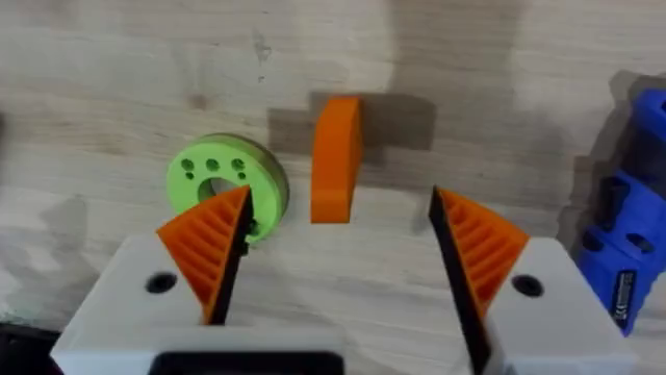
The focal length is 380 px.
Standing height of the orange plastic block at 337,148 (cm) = 9
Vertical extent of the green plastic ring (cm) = 2
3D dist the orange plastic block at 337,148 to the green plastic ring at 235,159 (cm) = 10
